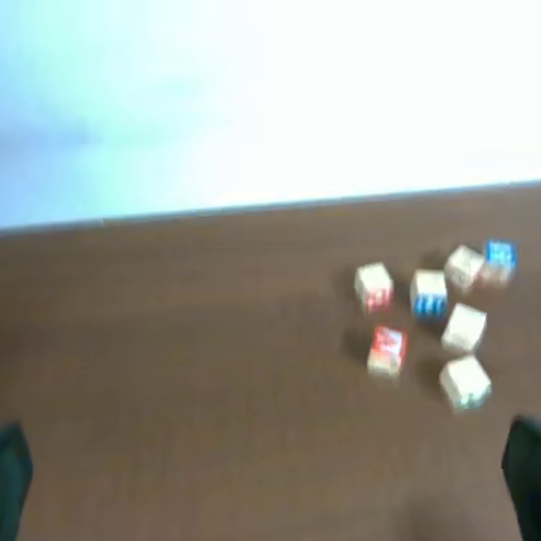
Q1. By how much, and which way, is the pale cube @ column 465, row 380 off to the side of the gripper?
A. right by 175 millimeters B. left by 175 millimeters
A1. A. right by 175 millimeters

Q2. How far forward must the end effector still travel before its fingertips draw even with the pale cube @ column 465, row 380?
A. 1329 millimeters B. 2898 millimeters C. 279 millimeters D. 609 millimeters
A2. C. 279 millimeters

